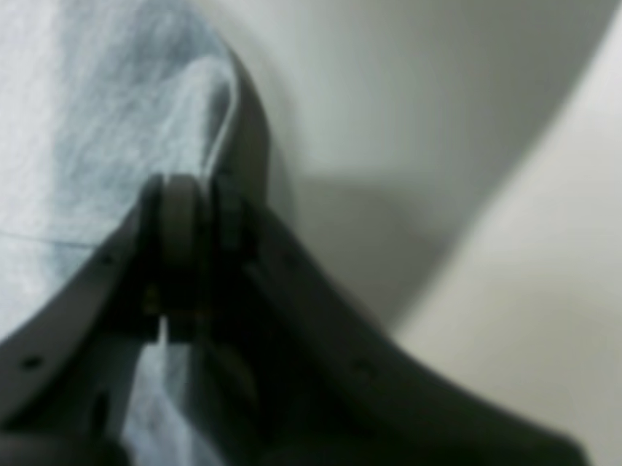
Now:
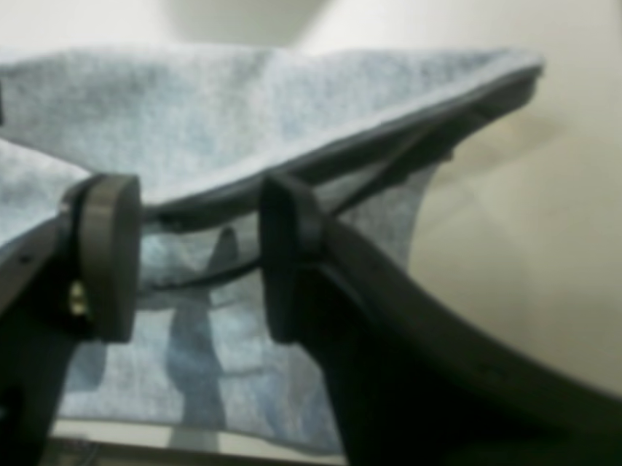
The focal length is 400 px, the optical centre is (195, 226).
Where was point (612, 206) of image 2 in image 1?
out of view
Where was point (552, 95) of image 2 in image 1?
out of view
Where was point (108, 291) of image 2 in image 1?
on the gripper
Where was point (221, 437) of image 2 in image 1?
out of view
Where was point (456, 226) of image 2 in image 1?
out of view
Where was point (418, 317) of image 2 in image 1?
on the gripper
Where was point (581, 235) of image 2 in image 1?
out of view
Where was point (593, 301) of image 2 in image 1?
out of view
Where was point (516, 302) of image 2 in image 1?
out of view
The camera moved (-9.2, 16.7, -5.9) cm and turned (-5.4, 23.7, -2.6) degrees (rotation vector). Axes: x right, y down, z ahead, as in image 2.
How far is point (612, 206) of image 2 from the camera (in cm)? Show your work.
Same point in image 1: out of view, so can't triangulate
Depth by eye ≈ 17.3 cm
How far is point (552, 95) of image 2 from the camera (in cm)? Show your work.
Same point in image 1: out of view, so can't triangulate
Depth by eye ≈ 17.3 cm
